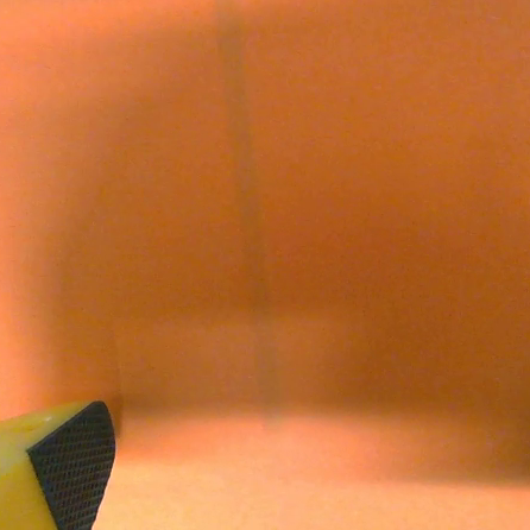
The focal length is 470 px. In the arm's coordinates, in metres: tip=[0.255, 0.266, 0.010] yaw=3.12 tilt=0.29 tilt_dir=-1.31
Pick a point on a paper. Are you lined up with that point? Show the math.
Paper: pixel (420, 197)
Going straight down, the gripper lands at: (335, 417)
Error right in the image ≈ 0.016 m
Error up in the image ≈ 0.044 m
Image right, in the arm's axes = (cos(yaw), sin(yaw)) = (cos(3.12), sin(3.12)) = (-1.000, 0.022)
Image up, in the arm's axes = (-sin(yaw), cos(yaw)) = (-0.022, -1.000)
Move = error right × image right + error up × image up = 0.016 × (-1.000, 0.022) + 0.044 × (-0.022, -1.000) = (-0.017, -0.044) m
Target = tip + move = (0.255, 0.266) + (-0.017, -0.044) = (0.238, 0.222) m
Distance to move = √((-0.017)² + (-0.044)²) = 0.047 m
Lined up (within 0.02 m)? 0.047 ≥ 0.02, so no
